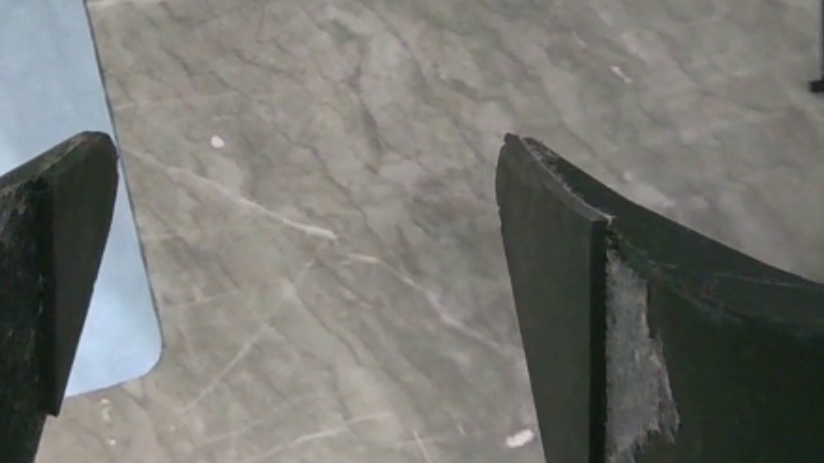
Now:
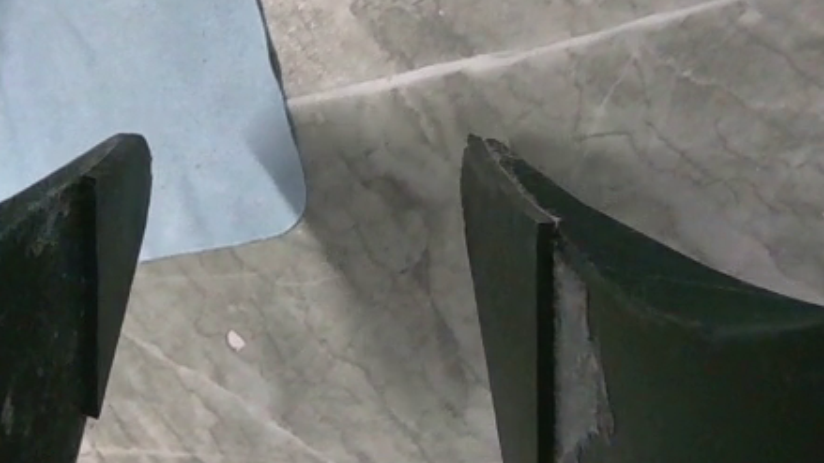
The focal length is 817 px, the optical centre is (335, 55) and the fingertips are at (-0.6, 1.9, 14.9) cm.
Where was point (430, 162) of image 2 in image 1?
[362, 11]
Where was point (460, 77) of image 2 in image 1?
out of view
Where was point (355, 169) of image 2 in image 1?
[312, 17]
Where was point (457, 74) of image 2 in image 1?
out of view
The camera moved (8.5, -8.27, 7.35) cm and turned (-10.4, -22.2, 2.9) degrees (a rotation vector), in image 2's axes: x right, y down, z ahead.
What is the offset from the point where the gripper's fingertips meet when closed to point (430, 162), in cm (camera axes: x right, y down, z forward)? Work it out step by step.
Match in image 1: (362, 11)
Lens distortion: small
With the camera's turn undone = (362, 11) rotated by (10.4, 22.2, -2.9) degrees = (700, -165)
Shift in y = -165 − 162 = -327 px
Pixels from centre = -165 − 55 = -220 px
Depth = (focal length × move down − pixels from centre × move ahead) / shift = (817 × (-8.27) − (-220) × 7.35) / (-327) = (-6756.59 − (-1617)) / (-327) = -5139.59 / (-327) = 15.7 cm
Right of the camera = (x − centre x) × depth / focal length = (430 − 335) × 15.7 / 817 = 1.8 cm
Down from the camera = (y − centre y) × depth / focal length = (162 − 55) × 15.7 / 817 = 2.1 cm
From the fingertips = (right, down, depth) − fingertips = (1.8, 2.1, 15.7) − (-0.6, 1.9, 14.9) = (2.4, 0.2, 0.8) cm
Would closing now pinch that exact spot? maybe
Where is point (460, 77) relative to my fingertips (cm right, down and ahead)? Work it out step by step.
Match in image 1: out of view, so can't triangulate
Estimated depth ≈ 15.4 cm
Right of the camera = (x − centre x) × depth / focal length = (460 − 335) × 15.4 / 817 = 2.4 cm
Down from the camera = (y − centre y) × depth / focal length = (77 − 55) × 15.4 / 817 = 0.4 cm
From the fingertips = (right, down, depth) − fingertips = (2.4, 0.4, 15.4) − (-0.6, 1.9, 14.9) = (3.0, -1.5, 0.5) cm
Would closing now pinch that exact spot? maybe
